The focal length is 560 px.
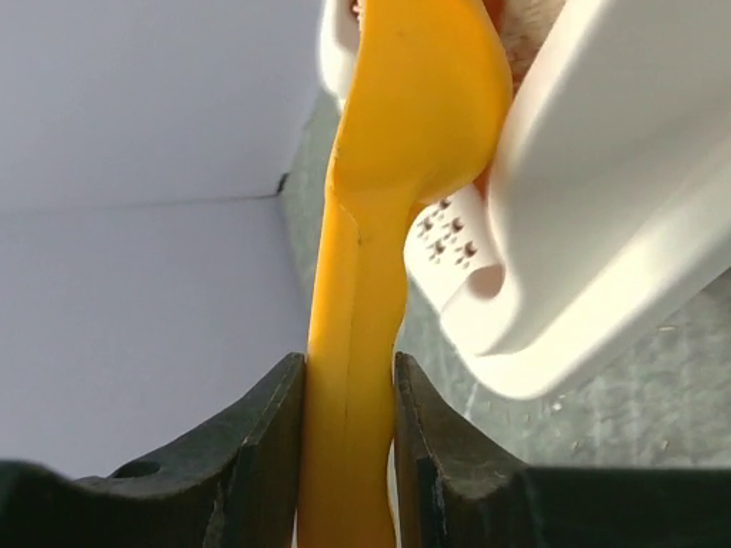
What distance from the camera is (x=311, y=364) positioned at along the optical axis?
132mm

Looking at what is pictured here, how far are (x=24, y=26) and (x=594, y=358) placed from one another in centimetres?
61.6

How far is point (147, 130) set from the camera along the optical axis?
2.482ft

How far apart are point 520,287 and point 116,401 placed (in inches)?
29.58

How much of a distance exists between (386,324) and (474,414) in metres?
0.372

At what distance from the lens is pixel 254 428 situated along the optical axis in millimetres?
90

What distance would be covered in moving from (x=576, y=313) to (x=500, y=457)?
13.7 centimetres

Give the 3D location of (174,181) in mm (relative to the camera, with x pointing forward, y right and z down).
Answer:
(894, -302, -145)

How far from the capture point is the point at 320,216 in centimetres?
78.8

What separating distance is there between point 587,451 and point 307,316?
25.04 inches

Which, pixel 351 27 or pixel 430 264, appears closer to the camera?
pixel 430 264

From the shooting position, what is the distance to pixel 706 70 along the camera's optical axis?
0.130 metres

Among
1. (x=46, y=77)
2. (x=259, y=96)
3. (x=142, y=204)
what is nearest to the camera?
(x=46, y=77)

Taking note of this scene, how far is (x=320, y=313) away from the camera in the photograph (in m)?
0.135

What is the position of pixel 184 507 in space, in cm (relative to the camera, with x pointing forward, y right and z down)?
(5.1, -1.7, 2.2)

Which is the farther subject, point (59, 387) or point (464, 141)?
point (59, 387)

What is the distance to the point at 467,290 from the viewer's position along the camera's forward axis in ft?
0.797

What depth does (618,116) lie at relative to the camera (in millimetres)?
138

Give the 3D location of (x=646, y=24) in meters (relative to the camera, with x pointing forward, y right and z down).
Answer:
(0.119, 0.059, -0.053)

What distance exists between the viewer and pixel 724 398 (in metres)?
0.269

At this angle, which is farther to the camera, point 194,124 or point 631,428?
point 194,124

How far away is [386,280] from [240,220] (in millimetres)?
876

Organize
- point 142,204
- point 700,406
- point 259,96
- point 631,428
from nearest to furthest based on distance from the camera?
1. point 700,406
2. point 631,428
3. point 259,96
4. point 142,204
